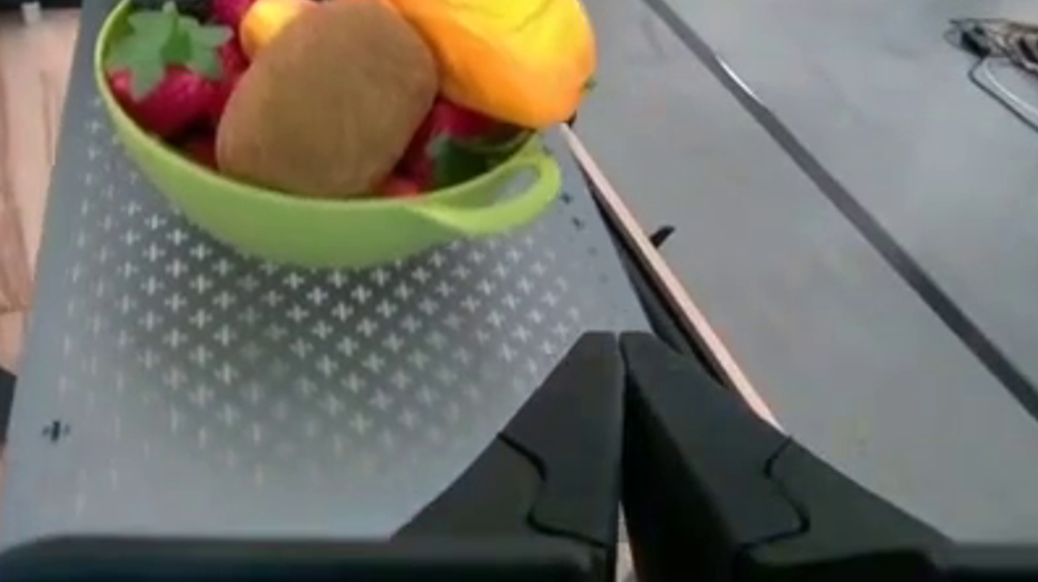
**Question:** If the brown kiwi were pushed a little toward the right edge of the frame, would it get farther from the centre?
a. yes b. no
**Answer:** b

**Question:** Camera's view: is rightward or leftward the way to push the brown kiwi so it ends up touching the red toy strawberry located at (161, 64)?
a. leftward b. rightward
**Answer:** a

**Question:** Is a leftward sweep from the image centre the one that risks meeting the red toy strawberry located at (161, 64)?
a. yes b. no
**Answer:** a

